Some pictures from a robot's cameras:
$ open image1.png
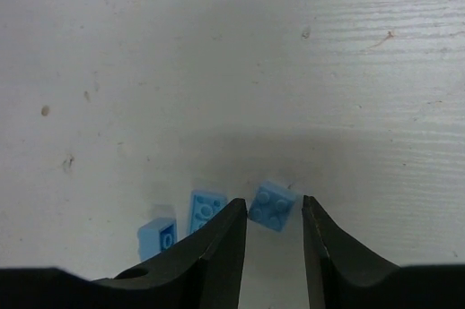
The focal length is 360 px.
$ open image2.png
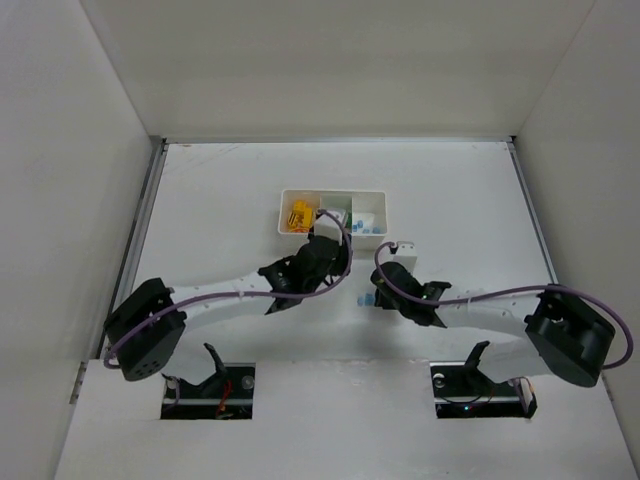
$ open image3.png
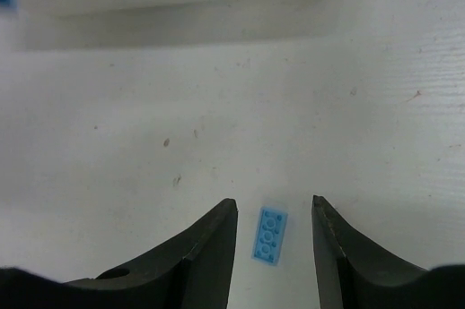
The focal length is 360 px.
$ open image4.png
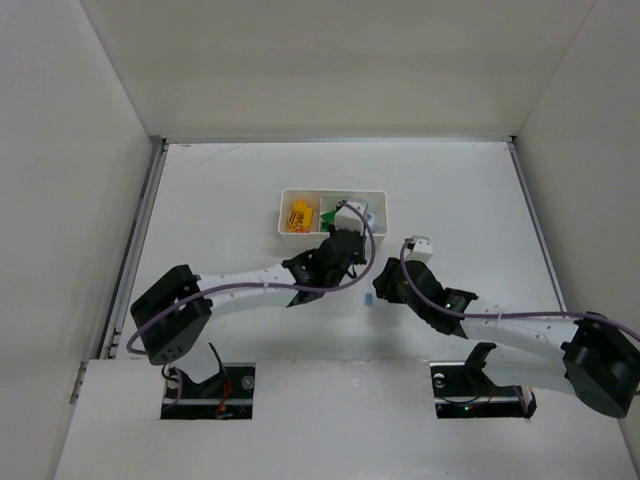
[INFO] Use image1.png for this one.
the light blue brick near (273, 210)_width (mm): 17
